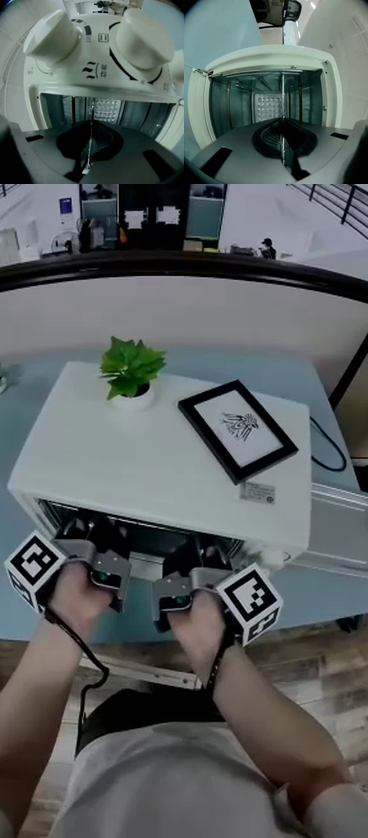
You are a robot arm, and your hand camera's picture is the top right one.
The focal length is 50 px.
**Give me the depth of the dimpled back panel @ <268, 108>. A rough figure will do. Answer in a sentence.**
The camera's distance to the dimpled back panel @ <268, 108> comes out to 303 millimeters.

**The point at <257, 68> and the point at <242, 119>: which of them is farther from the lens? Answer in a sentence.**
Looking at the point at <257, 68> and the point at <242, 119>, the one further back is the point at <242, 119>.

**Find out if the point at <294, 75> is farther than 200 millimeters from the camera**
no

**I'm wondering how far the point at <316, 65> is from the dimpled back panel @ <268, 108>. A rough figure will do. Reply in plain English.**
Straight-line distance, the dimpled back panel @ <268, 108> to the point at <316, 65>: 294 millimeters.

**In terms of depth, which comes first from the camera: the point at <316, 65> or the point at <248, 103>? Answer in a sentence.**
Between the point at <316, 65> and the point at <248, 103>, the one that comes first in depth is the point at <316, 65>.

